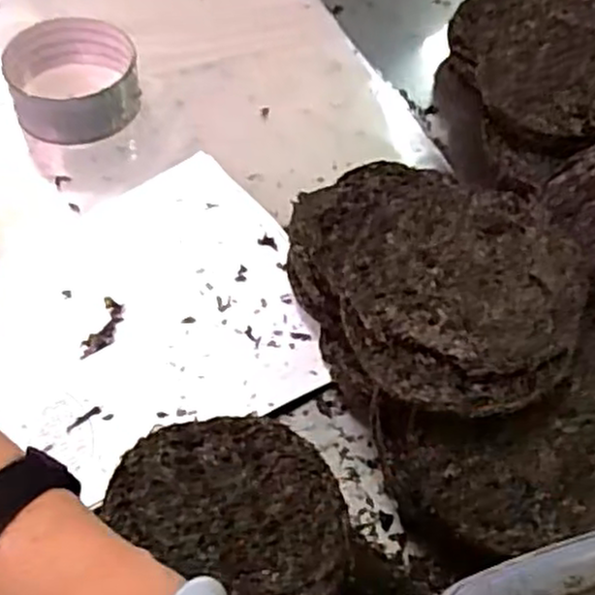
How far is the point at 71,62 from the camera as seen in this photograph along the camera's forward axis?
1103mm

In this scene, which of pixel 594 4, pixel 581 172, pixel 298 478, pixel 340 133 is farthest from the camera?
pixel 340 133

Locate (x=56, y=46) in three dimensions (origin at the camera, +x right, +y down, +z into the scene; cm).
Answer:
(-35.7, -37.1, 108.9)

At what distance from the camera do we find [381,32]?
1.300 metres

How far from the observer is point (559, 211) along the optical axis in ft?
2.730

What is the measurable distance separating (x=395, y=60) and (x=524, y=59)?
0.370 metres

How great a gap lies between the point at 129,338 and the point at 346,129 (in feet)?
1.541

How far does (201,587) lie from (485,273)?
1.561ft

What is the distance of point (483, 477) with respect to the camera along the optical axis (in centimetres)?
66.5

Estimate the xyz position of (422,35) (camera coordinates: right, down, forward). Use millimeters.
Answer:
(211, -446, 1303)

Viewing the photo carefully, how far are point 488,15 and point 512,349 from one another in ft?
2.164

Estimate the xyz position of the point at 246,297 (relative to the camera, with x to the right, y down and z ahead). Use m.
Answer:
(-0.061, 0.000, 0.888)

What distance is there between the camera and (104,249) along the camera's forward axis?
0.941 metres

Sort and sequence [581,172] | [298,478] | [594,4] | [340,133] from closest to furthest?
[298,478]
[581,172]
[594,4]
[340,133]

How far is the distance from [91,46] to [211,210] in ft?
1.105

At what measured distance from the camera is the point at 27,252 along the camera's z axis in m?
0.942

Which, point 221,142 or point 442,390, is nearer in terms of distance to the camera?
point 442,390

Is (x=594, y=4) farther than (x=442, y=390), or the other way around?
(x=594, y=4)

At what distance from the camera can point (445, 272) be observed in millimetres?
698

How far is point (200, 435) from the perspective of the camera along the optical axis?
645 millimetres

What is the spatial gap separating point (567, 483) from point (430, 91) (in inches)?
31.49

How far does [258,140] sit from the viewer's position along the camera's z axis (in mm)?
1073
